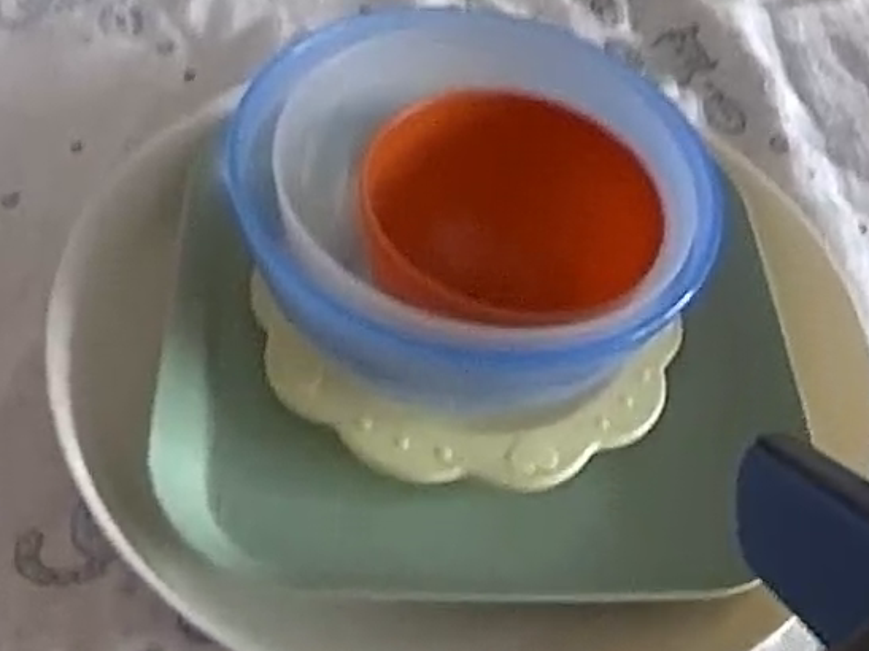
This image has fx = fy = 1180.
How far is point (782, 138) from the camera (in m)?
0.336
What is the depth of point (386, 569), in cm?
22.4
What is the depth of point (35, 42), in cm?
34.9
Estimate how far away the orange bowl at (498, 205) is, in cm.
25.7
